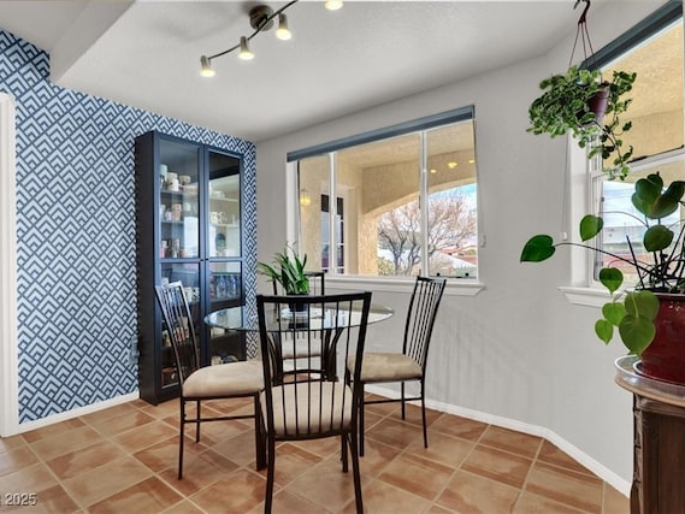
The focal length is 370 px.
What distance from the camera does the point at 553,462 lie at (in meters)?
1.97

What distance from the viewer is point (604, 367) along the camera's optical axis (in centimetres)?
182

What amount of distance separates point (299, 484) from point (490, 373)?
54.5 inches

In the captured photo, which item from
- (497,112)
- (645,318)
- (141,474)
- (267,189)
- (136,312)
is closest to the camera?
(645,318)

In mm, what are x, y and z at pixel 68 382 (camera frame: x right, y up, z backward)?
(-1937, -885, -2672)

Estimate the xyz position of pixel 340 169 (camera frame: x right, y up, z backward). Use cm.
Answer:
(-2, 82, -346)

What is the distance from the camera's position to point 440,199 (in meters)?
2.76

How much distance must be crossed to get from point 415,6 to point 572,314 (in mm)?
1813

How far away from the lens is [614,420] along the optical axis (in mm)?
1759

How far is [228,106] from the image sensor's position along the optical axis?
3.01 meters

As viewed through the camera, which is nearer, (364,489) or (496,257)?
(364,489)

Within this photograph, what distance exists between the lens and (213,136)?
12.1 feet

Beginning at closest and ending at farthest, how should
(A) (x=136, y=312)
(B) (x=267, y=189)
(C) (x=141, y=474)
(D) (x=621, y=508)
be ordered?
(D) (x=621, y=508), (C) (x=141, y=474), (A) (x=136, y=312), (B) (x=267, y=189)

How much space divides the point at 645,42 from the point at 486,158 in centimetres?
95

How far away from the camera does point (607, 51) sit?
69.8 inches

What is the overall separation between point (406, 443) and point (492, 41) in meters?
2.40

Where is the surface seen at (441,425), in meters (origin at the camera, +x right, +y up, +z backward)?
(0.66, -1.13, -2.45)

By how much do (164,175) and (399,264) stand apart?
2.08 meters

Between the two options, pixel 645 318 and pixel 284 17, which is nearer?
pixel 645 318

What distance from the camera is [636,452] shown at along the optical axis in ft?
3.08

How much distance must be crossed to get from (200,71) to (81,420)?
253cm

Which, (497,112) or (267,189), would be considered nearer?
(497,112)

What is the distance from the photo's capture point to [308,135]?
3516 mm
